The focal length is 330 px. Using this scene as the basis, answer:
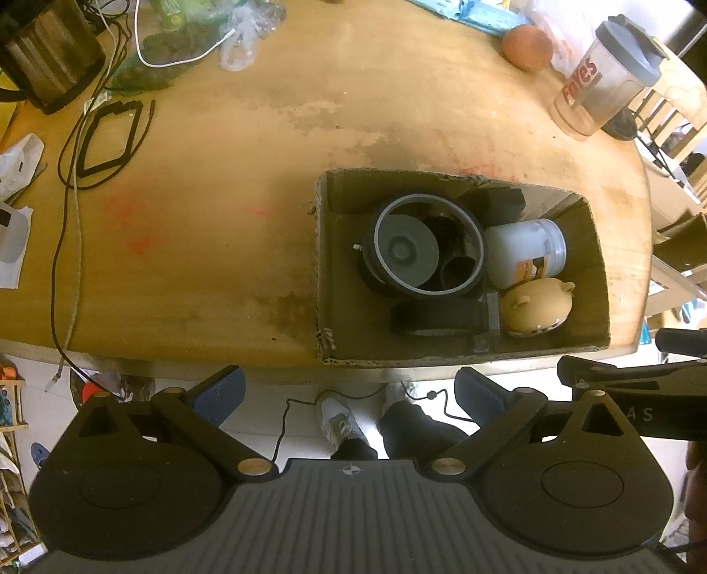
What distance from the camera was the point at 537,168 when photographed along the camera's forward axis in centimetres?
31.9

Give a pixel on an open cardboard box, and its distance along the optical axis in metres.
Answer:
(591,265), 0.226 metres

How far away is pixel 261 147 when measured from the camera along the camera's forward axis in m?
0.30

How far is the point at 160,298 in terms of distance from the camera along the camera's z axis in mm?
267

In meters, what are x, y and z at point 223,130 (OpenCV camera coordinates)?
(-0.137, -0.178, 0.304)

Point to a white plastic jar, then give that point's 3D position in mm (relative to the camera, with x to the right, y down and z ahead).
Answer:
(526, 251), at (140, -34, 235)

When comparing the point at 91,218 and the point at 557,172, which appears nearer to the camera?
the point at 91,218

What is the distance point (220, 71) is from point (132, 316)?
12.30 inches

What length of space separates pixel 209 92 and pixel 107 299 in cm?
26.4

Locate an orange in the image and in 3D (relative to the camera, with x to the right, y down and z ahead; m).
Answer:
[528, 46], at (0.250, -0.348, 0.310)

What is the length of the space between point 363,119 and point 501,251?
0.20m

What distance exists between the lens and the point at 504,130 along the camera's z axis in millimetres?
326

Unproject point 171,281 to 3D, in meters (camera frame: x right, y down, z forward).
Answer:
(-0.165, -0.012, 0.271)

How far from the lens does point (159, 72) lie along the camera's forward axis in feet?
0.96

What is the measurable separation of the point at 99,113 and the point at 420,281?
0.47 meters

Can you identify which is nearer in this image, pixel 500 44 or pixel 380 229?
pixel 380 229

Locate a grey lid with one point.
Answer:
(628,51)

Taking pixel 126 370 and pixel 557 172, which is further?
pixel 557 172

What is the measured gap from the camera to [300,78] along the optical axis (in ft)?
1.06

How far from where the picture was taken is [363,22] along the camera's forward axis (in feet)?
1.17

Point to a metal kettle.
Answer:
(49,53)

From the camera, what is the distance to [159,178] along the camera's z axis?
28.9 cm

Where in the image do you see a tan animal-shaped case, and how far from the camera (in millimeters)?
(536,307), 229 millimeters
